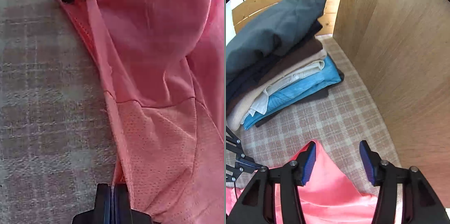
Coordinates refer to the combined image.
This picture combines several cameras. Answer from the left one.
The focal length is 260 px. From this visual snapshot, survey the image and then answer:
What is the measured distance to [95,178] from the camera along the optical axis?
5.75 inches

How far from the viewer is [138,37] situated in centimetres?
17.0

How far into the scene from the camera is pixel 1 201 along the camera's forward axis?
0.126 metres

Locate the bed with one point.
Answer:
(18, 75)

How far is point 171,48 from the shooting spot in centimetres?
16.6

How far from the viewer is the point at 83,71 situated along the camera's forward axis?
0.572 ft

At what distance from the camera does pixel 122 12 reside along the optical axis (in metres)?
0.173

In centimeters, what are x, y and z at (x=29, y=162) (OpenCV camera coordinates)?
(-4.8, 2.9, 14.0)

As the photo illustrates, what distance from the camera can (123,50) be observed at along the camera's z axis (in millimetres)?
167

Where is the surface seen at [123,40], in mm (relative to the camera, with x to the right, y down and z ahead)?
(8, -49, 169)

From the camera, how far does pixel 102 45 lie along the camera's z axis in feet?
0.530
